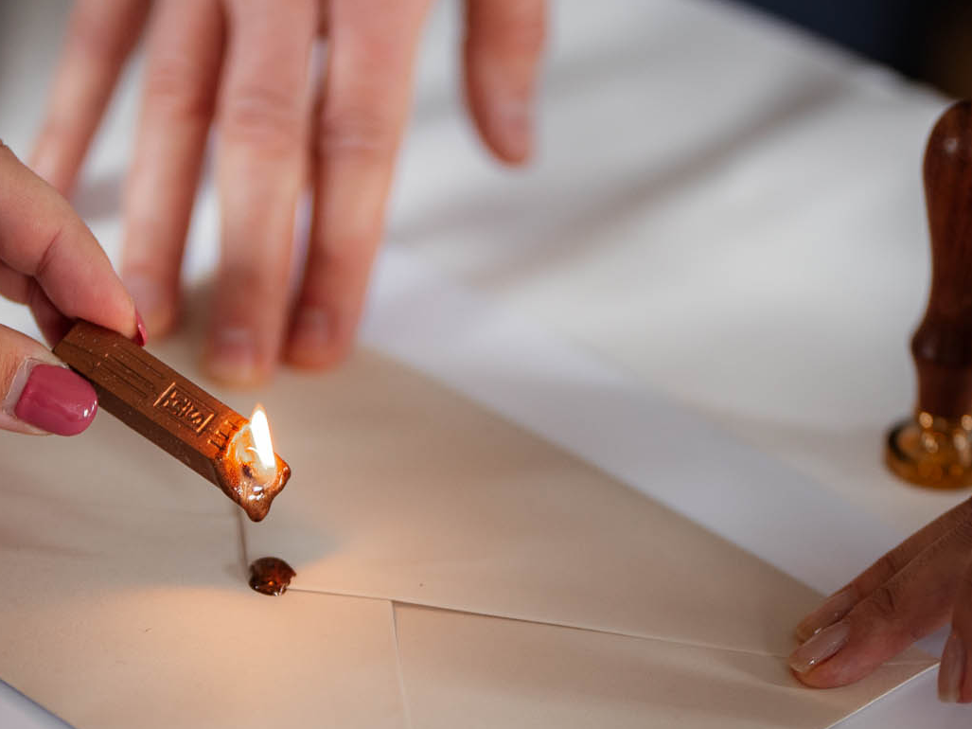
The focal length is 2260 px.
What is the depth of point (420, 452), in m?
0.56
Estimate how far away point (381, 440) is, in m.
0.56
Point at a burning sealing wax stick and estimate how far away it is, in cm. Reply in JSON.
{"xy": [180, 417], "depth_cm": 48.7}
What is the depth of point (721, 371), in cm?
60.4
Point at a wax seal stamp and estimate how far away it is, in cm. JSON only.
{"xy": [961, 291], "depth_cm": 53.8}
